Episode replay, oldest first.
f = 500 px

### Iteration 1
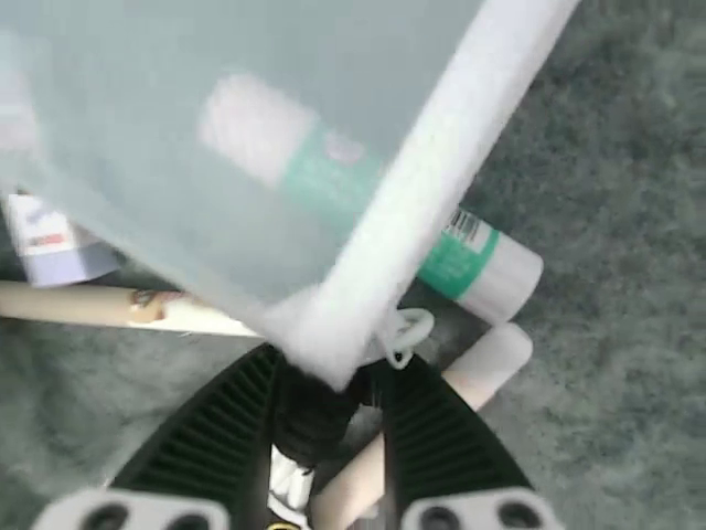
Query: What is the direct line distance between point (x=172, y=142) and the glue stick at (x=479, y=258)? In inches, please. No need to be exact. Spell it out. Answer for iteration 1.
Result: three inches

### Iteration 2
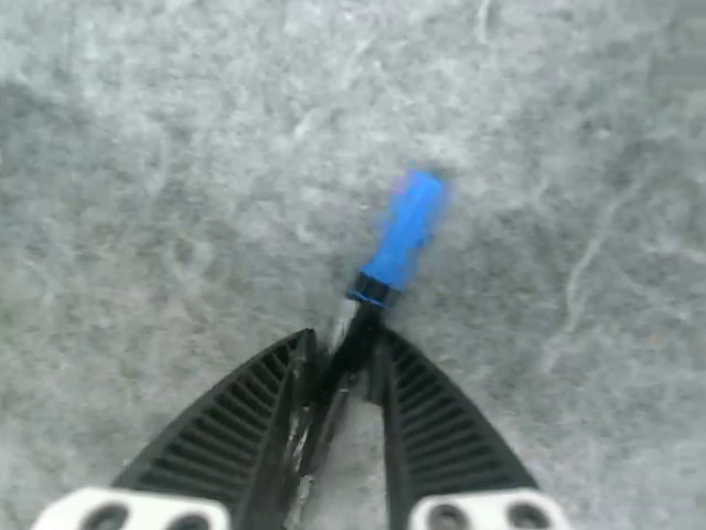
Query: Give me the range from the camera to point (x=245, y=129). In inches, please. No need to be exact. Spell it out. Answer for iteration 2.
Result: five inches
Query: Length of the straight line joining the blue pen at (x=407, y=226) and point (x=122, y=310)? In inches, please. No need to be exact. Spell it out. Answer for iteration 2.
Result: three inches

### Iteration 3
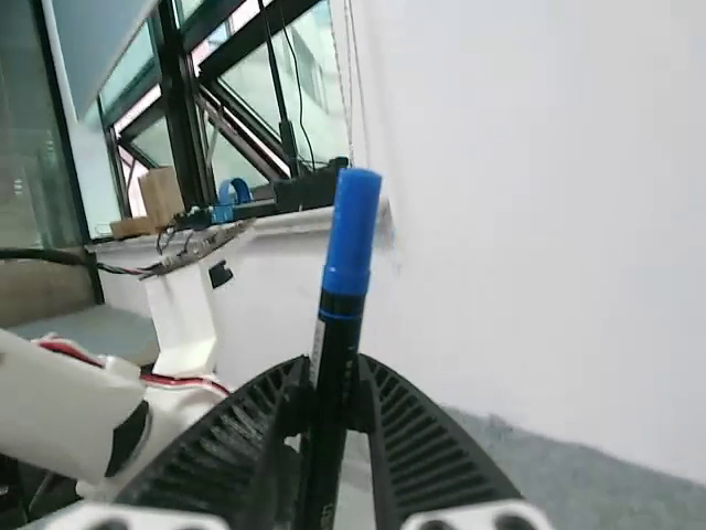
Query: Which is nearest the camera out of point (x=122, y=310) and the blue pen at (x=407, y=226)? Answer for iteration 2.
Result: the blue pen at (x=407, y=226)

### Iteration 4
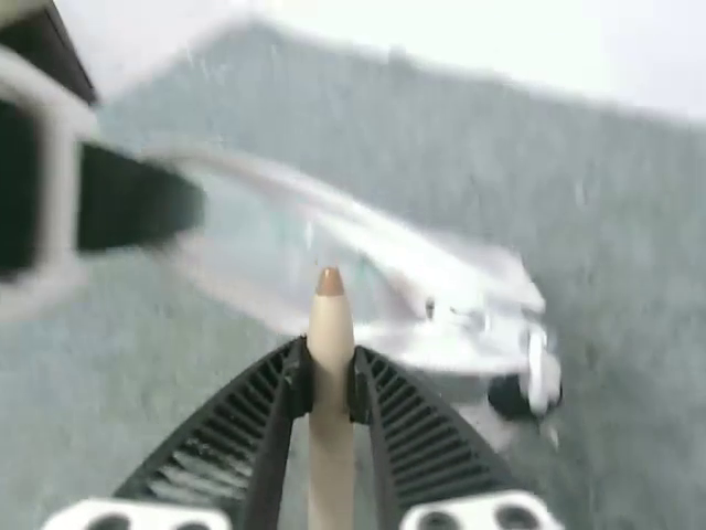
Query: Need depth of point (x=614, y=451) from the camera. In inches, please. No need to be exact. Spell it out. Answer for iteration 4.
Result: ten inches

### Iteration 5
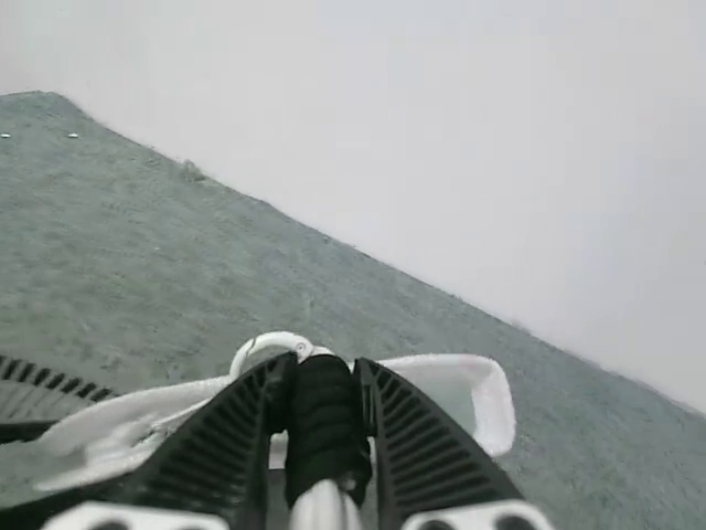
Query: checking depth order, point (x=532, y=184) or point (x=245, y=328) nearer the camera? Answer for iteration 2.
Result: point (x=532, y=184)
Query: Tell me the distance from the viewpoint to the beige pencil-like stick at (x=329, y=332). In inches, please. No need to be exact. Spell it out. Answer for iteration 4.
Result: five inches
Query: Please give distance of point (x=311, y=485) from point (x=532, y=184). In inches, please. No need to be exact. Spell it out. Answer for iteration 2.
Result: four inches
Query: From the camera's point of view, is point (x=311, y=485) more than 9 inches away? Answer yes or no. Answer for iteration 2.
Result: no
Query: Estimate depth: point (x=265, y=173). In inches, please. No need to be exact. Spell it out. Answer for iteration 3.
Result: forty-five inches
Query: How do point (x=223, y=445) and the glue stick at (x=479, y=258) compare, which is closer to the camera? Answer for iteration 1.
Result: point (x=223, y=445)
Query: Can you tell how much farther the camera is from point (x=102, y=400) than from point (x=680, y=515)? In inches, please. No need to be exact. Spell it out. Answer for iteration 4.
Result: four inches
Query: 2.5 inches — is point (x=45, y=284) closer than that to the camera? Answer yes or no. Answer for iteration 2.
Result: no
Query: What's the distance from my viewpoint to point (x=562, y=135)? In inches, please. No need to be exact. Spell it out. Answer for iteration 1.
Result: five inches
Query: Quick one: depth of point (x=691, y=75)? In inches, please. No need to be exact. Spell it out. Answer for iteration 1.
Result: four inches
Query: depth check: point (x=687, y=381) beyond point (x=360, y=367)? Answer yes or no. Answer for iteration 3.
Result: yes
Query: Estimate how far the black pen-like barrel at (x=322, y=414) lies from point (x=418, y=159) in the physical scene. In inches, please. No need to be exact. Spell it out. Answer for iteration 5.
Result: fourteen inches
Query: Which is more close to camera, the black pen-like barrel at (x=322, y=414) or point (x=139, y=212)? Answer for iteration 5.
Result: the black pen-like barrel at (x=322, y=414)
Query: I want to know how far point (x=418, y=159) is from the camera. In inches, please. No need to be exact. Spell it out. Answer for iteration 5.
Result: seventeen inches
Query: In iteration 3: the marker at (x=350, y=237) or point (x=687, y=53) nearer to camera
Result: the marker at (x=350, y=237)
